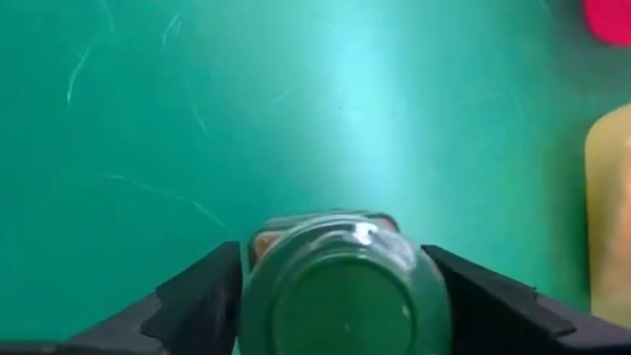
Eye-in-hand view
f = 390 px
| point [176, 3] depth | 7.7 inches |
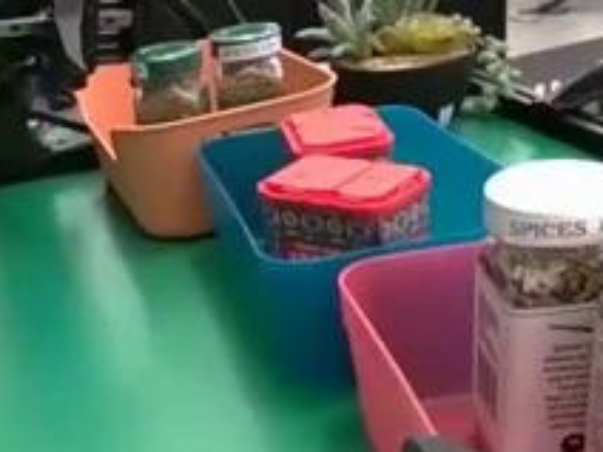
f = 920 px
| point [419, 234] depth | 16.8 inches |
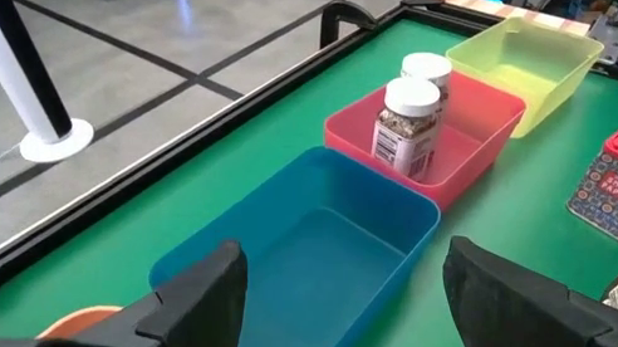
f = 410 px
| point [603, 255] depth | 15.1 inches |
